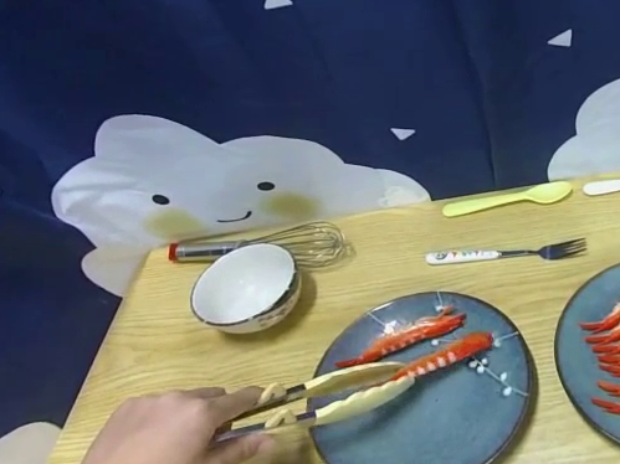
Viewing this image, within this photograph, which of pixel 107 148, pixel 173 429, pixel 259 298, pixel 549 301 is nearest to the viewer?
pixel 173 429

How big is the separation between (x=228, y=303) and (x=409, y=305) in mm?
185

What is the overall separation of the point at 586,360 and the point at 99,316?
55.0 centimetres

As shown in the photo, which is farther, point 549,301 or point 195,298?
point 195,298

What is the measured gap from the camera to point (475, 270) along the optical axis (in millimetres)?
634

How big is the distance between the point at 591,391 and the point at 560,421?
4.1 centimetres

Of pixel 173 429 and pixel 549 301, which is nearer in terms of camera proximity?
pixel 173 429

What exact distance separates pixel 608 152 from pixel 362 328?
1.148 feet

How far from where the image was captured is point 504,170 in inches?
25.96

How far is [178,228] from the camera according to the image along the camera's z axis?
82.6 cm

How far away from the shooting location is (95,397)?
731 millimetres

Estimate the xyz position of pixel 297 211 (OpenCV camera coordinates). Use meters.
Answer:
(-0.014, -0.029, 0.773)

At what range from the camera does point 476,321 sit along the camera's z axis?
1.870ft

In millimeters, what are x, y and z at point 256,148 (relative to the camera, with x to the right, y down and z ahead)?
(-55, -102, 687)

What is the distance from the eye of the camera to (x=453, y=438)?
0.51m

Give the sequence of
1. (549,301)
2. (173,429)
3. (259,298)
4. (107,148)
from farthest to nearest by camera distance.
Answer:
1. (107,148)
2. (259,298)
3. (549,301)
4. (173,429)

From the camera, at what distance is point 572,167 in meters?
0.65

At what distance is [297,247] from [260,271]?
7.4 centimetres

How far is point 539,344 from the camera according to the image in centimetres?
54.1

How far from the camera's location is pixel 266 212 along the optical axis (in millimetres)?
782

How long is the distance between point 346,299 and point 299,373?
10.4cm

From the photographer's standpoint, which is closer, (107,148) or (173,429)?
(173,429)

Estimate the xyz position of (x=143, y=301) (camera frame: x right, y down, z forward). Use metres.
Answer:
(-0.188, 0.090, 0.812)
